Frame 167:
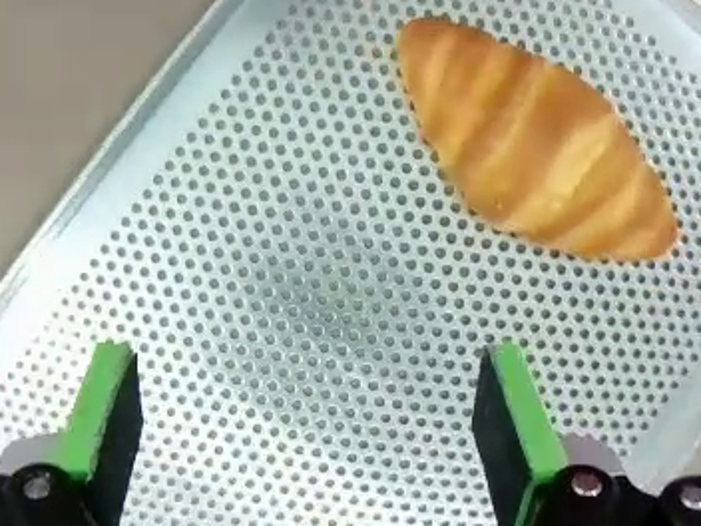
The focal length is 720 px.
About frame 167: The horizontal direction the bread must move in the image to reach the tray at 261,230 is left.
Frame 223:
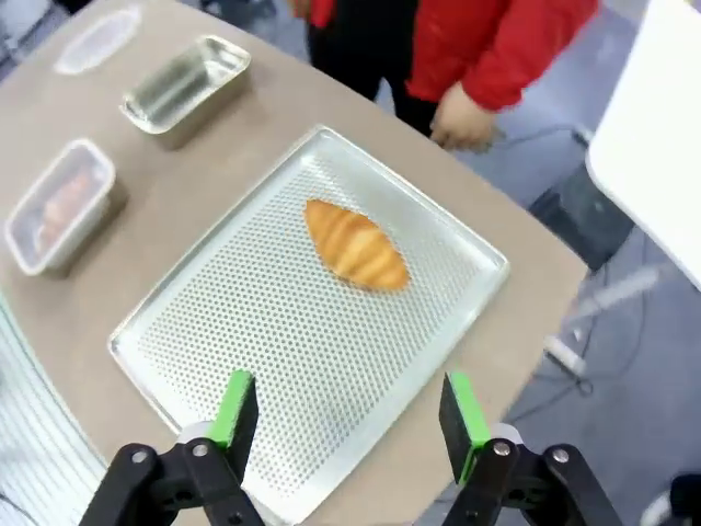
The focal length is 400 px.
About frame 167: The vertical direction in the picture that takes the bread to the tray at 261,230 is down.
